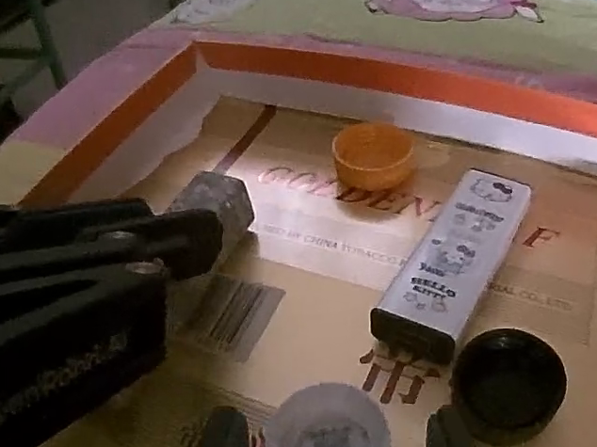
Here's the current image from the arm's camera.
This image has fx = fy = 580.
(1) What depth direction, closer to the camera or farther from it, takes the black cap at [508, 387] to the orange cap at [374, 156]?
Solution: Farther.
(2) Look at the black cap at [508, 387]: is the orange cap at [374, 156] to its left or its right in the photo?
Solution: Left.
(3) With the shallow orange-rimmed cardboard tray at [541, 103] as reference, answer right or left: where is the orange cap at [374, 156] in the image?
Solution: Left.
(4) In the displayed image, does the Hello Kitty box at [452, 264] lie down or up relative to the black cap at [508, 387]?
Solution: Up.
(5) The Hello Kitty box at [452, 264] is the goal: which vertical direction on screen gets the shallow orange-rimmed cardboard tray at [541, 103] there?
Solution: Down.
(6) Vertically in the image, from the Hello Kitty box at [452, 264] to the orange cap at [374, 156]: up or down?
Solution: Up.
